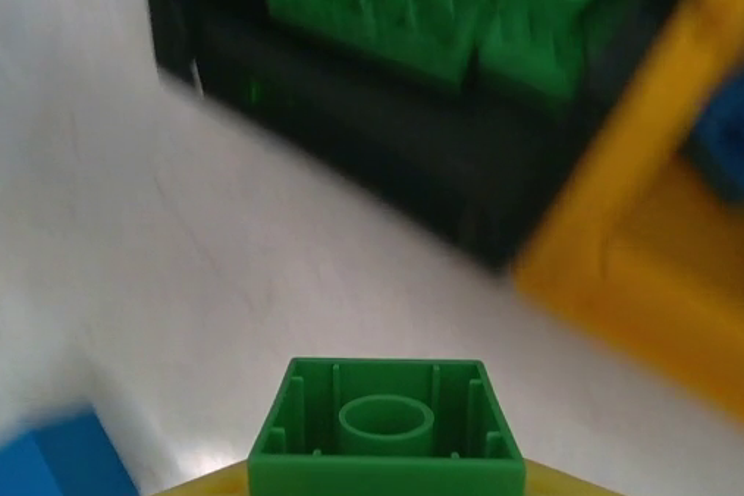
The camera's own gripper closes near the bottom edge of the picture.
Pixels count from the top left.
Current distance from fingertips to the blue lego at (x=60, y=476)?
a: 30.2 cm
b: 12.8 cm
c: 19.7 cm
b
Does the small green plastic brick at (x=386, y=467) lie closer than 1.3 cm to the tips of the claw?
a: No
b: Yes
a
